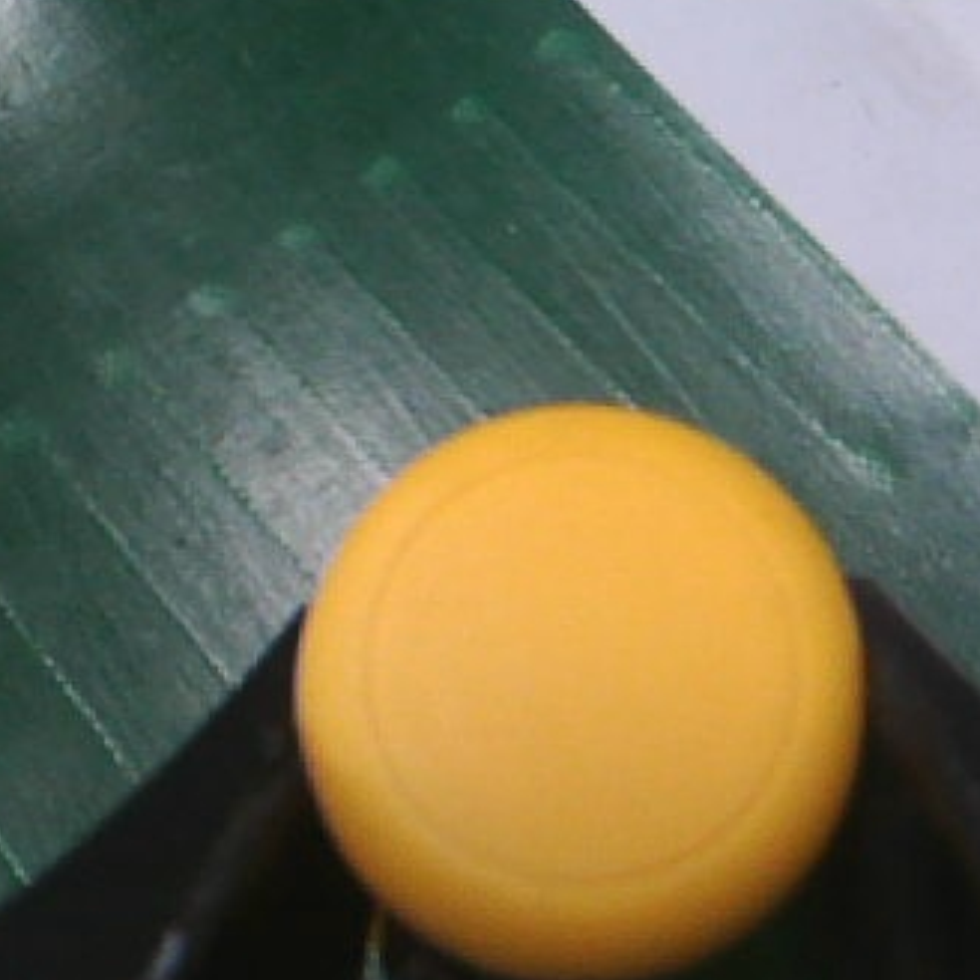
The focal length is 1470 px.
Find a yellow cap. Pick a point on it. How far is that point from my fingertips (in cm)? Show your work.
Where the fingertips would meet: pixel (610, 707), depth ~ 11.7 cm
Yellow cap: pixel (578, 664), depth ~ 9.3 cm
Forward = object depth - fingertip depth = 9.3 - 11.7 = -2.4 cm
Right of the fingertips ~ -0.3 cm
Down from the fingertips ~ -0.9 cm
Straight-line distance = sqrt(forward**2 + right**2 + down**2) = sqrt((-2.4)**2 + (-0.3)**2 + (-0.9)**2) = 2.6 cm
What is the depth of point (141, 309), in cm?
19.3
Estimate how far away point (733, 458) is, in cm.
10.4
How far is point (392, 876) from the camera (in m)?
0.088
